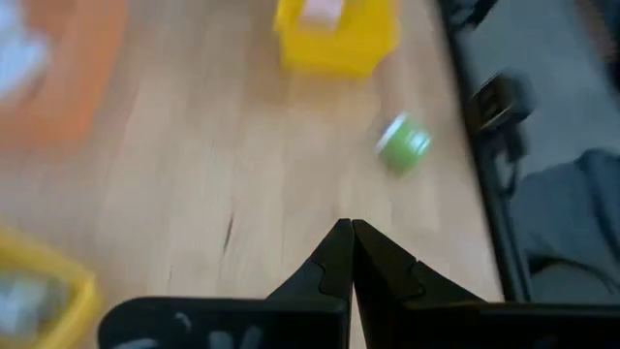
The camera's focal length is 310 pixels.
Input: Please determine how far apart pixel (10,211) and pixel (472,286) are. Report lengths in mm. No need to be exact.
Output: 363 millimeters.
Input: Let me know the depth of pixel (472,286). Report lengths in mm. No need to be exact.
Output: 264 millimeters.
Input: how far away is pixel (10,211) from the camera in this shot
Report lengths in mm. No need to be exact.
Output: 225 millimeters.
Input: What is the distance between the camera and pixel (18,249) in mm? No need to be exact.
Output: 205 millimeters.
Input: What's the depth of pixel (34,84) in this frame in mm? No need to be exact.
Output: 268 millimeters.
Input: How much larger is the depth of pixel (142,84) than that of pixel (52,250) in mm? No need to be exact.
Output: 73 millimeters.
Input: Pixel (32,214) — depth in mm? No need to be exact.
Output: 227 millimeters.
